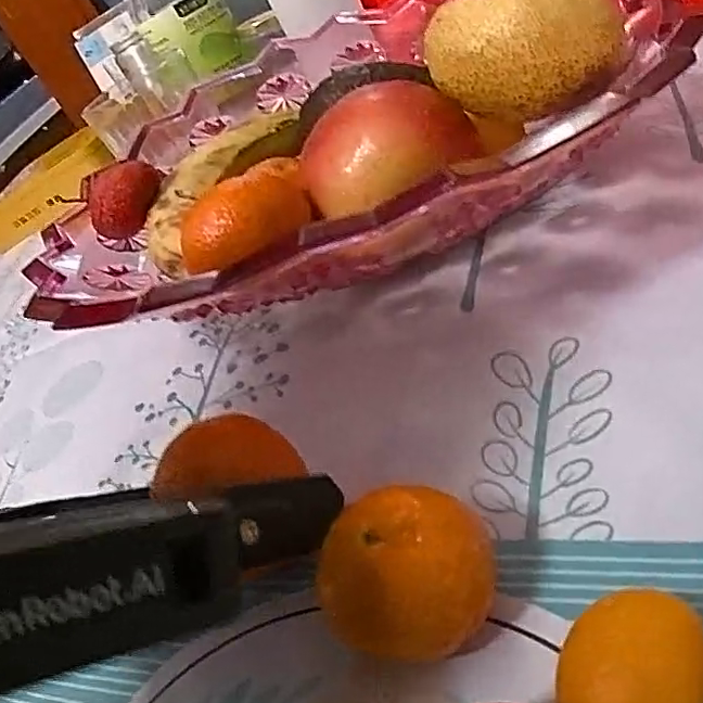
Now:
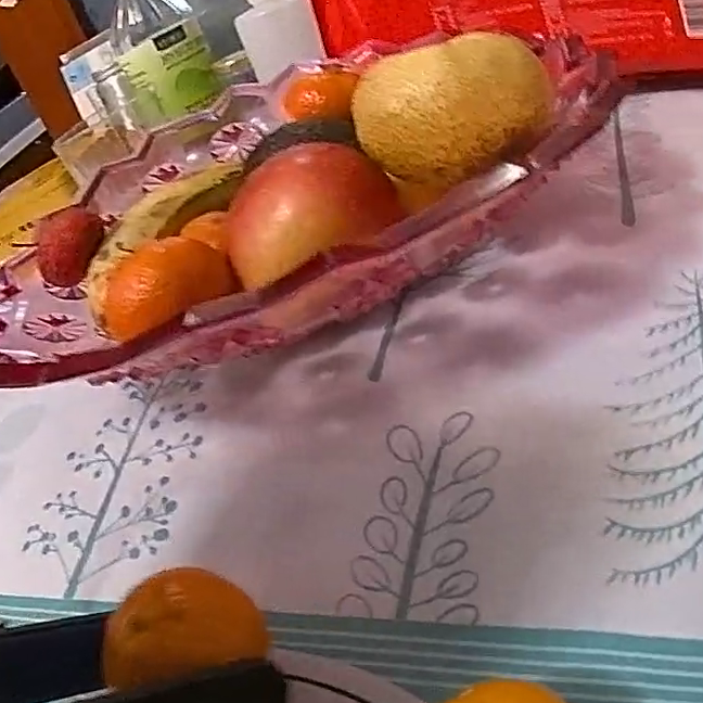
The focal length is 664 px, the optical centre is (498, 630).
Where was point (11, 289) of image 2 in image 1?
[64, 244]
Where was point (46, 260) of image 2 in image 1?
[99, 213]
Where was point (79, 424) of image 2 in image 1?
[146, 375]
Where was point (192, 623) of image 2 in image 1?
moved
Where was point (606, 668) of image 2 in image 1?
out of view
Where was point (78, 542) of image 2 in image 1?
hidden
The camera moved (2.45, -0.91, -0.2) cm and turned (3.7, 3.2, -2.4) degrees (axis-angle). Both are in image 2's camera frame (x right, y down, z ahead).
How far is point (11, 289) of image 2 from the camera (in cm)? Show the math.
In image 1: (64, 244)
Lens distortion: too large to triangulate
Estimated depth: about 20.0 cm
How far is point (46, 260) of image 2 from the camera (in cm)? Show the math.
In image 1: (99, 213)
Lens distortion: too large to triangulate
Estimated depth: about 20.2 cm
